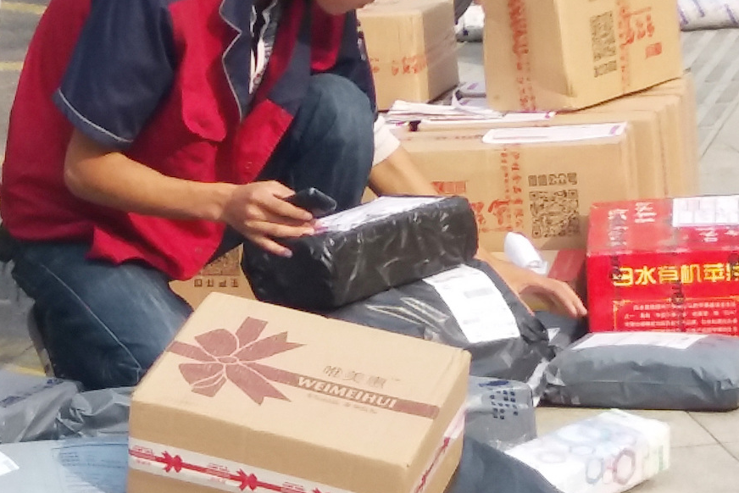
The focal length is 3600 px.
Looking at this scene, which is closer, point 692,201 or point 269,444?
point 269,444

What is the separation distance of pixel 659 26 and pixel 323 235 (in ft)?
10.3

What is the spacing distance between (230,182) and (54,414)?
25.4 inches

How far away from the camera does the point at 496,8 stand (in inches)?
386

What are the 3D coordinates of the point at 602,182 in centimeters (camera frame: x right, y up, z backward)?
(59, 16, -916)

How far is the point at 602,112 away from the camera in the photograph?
9747 millimetres

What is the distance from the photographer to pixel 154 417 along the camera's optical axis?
620 centimetres

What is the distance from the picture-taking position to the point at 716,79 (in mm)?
13611

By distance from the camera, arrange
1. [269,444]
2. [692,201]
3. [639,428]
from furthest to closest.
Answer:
1. [692,201]
2. [639,428]
3. [269,444]

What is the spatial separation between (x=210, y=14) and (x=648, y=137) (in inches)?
105

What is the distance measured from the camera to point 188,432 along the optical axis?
617 centimetres

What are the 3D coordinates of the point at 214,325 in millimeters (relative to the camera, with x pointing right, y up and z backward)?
(-281, -144, -6543)

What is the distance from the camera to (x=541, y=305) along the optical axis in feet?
28.4

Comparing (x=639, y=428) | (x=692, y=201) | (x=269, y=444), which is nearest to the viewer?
(x=269, y=444)

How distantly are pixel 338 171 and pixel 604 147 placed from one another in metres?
1.56

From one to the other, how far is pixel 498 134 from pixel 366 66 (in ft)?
4.49

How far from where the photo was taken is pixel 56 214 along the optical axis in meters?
7.44

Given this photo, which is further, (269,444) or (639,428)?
(639,428)

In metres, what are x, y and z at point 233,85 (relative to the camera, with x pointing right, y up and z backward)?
(-0.27, 0.32, -7.13)

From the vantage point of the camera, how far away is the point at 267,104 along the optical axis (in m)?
7.47

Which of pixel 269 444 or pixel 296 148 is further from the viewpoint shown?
pixel 296 148

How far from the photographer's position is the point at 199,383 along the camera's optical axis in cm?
628

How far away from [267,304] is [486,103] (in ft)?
12.5
